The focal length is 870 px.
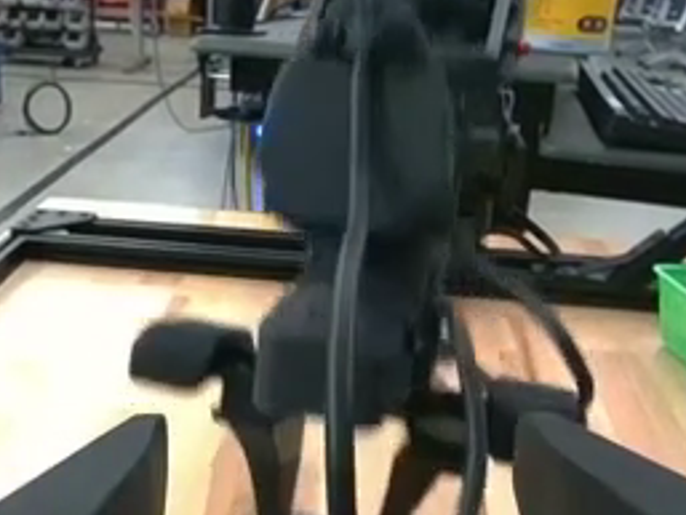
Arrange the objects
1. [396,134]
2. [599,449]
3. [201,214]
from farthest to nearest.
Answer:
1. [201,214]
2. [396,134]
3. [599,449]

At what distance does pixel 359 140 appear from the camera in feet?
0.848

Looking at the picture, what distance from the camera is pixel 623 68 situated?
4.117 feet

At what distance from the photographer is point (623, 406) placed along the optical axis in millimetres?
557

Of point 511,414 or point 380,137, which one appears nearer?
point 380,137

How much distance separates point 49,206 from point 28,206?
2646 mm

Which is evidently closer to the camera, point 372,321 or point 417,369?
point 372,321

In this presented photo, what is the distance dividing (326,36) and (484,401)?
0.146m

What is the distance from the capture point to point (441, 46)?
1.068 ft

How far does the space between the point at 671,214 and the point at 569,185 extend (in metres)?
0.109

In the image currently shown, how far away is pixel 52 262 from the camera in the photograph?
2.300 feet

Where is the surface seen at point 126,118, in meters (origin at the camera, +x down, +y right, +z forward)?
(-0.731, -1.149, 4.525)

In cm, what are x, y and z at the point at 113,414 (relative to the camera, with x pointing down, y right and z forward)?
(9.2, -13.5, 49.5)

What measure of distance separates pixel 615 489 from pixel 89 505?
0.162 ft

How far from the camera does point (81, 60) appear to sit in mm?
5116

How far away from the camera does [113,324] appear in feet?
2.000

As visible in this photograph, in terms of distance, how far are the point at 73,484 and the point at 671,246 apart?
66.8 centimetres

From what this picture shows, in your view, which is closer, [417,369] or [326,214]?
[326,214]

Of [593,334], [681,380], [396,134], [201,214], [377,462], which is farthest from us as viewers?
[201,214]

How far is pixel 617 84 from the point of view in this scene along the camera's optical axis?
43.82 inches

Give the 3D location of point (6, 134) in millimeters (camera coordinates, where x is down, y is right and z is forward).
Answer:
(-615, -1688, 4227)

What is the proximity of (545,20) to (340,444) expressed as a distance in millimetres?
898

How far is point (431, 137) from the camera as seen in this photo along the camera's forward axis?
0.261m
